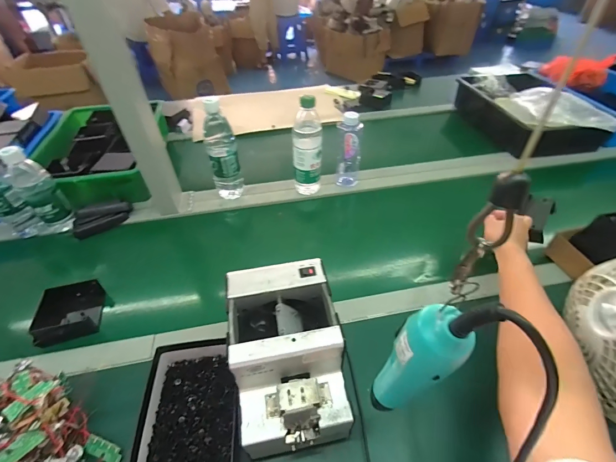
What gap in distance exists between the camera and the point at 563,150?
87.4cm

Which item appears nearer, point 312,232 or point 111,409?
point 111,409

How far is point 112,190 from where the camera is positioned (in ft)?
2.371

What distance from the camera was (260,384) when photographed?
0.364 m

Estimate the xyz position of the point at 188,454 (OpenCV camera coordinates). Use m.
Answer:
(-0.142, 0.265, 0.371)

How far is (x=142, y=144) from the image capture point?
0.598 m

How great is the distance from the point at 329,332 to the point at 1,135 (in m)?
0.974

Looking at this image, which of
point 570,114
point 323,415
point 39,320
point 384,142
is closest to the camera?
point 323,415

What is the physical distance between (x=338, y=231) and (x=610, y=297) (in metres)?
0.640

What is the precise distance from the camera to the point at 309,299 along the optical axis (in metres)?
0.407

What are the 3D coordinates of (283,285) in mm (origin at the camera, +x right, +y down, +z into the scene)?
(-30, 67, 387)

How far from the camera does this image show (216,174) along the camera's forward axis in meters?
0.715

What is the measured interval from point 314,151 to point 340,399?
49.8 cm

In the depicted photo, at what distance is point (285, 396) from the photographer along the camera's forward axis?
334 millimetres

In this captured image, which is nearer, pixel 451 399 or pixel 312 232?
pixel 451 399

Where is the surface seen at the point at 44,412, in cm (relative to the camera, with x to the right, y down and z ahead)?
(-32.0, 22.1, 38.1)

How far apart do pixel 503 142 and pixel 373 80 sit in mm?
567

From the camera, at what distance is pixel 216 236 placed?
89.7 cm

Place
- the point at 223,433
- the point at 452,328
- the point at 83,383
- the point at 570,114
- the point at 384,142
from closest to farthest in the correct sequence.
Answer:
the point at 452,328 < the point at 223,433 < the point at 83,383 < the point at 570,114 < the point at 384,142

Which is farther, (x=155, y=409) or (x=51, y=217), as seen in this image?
(x=51, y=217)

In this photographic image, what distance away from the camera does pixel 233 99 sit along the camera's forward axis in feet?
4.229

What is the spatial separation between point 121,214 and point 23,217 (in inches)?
7.32

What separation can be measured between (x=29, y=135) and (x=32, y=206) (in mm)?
323
